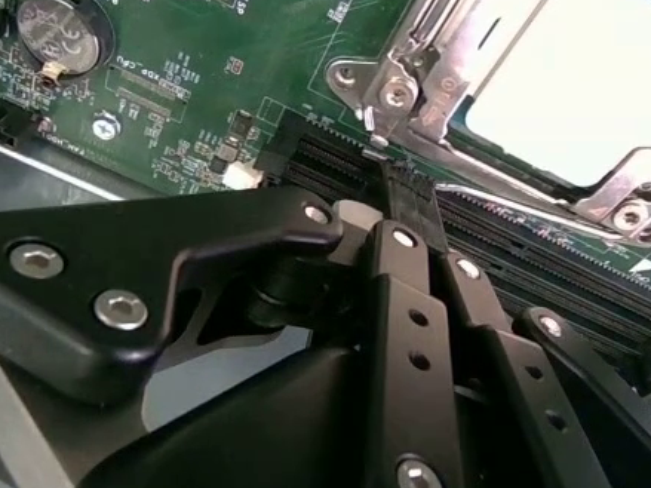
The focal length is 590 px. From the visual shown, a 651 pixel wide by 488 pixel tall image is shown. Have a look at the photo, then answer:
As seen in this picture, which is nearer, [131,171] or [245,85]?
[245,85]

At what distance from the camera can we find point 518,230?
0.163 metres

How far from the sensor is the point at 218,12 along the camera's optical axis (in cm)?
13.8

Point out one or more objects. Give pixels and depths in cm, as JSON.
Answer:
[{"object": "lowered cover", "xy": [501, 168], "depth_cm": 14.7}, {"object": "cpu", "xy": [599, 70], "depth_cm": 12.3}]

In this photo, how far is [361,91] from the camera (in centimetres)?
14.3

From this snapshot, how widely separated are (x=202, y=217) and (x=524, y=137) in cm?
8.0

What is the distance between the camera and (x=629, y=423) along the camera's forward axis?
0.098 metres

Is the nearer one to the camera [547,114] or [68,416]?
[68,416]

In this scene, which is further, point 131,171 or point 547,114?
point 131,171

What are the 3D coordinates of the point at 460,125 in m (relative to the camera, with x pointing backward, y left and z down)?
(-0.140, -0.033, -0.029)

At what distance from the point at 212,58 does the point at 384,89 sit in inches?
1.74

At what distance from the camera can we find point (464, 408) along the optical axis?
0.093 m

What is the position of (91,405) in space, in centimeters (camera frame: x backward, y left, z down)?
(-7.3, 2.8, 2.0)

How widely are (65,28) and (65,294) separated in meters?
0.093

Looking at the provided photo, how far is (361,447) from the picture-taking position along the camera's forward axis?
2.76 inches

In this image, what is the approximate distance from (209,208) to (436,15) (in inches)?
2.53

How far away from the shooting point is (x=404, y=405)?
0.075 metres

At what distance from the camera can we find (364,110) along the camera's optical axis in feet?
0.470
